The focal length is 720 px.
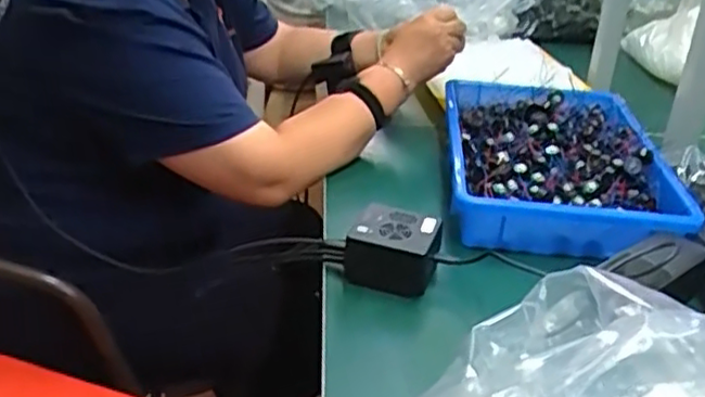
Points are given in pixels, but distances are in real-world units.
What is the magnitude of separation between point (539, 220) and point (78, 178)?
588 mm

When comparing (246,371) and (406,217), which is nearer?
(406,217)

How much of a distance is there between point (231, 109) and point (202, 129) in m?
0.04

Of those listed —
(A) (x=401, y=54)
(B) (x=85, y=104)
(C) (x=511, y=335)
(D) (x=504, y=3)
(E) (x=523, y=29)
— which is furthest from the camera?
(E) (x=523, y=29)

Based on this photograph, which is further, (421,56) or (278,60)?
(278,60)

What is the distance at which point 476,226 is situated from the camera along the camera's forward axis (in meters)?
0.73

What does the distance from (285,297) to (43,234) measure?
12.81 inches

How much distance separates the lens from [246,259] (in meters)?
0.78

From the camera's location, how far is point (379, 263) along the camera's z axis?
680 millimetres

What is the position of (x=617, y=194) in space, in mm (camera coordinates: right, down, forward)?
(304, -4, 815)

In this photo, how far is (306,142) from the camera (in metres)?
0.91

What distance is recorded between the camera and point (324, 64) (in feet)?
4.05

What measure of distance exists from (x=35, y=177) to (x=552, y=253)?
665 mm

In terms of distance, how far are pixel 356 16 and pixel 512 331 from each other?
3.850 feet

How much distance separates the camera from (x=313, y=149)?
35.82 inches

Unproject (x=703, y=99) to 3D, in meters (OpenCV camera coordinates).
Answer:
(0.426, -0.120, 0.858)

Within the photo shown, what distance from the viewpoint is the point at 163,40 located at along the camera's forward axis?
2.749 ft

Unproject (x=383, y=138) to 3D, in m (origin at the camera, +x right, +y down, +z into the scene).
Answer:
(0.043, -0.084, 1.002)

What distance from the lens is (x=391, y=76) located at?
0.96 m

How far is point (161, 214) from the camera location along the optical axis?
991 mm

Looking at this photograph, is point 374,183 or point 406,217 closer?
point 406,217

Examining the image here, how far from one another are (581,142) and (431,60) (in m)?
0.23

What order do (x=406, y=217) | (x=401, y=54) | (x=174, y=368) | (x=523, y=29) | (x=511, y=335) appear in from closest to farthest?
(x=511, y=335) → (x=406, y=217) → (x=401, y=54) → (x=174, y=368) → (x=523, y=29)
